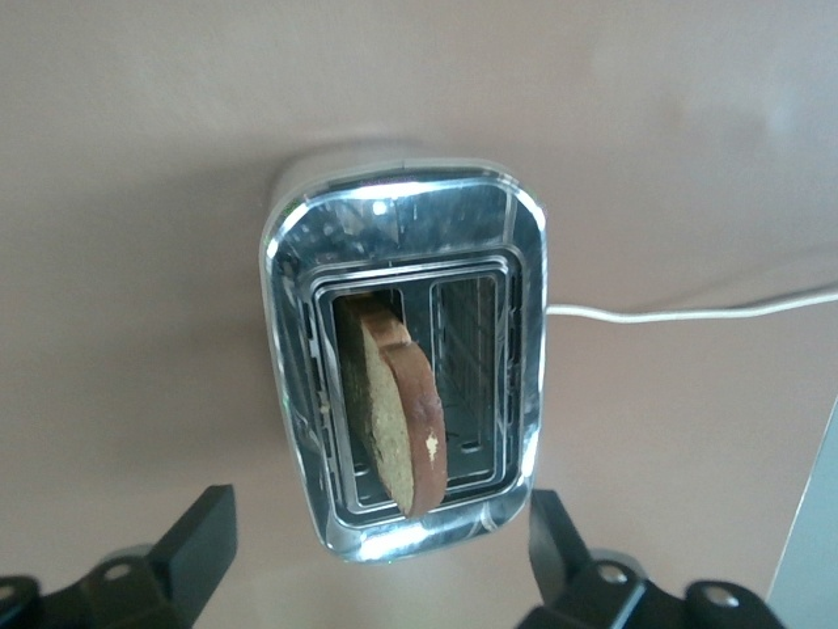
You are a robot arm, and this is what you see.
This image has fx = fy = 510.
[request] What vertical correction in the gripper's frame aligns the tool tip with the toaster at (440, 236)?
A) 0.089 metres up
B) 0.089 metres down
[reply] A
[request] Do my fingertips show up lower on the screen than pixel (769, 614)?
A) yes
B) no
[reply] B
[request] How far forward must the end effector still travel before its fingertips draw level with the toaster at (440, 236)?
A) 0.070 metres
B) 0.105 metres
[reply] B
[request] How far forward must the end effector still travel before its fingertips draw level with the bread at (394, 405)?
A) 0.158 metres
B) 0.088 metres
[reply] B
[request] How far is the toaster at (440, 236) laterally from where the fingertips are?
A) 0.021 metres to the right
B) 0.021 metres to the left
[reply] A
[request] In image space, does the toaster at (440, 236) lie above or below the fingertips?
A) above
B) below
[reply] A
